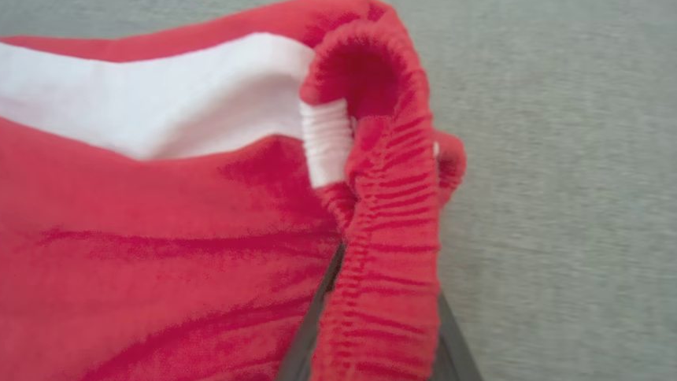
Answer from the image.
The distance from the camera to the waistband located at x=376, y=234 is 78 millimetres.
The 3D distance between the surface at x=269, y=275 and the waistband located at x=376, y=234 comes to 42 millimetres.
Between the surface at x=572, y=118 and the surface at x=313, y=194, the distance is 91 millimetres.
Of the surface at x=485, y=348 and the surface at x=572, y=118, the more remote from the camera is the surface at x=572, y=118.
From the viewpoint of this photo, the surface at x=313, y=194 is 114 millimetres away.
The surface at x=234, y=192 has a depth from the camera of 120 millimetres.
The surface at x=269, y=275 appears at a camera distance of 107 millimetres.
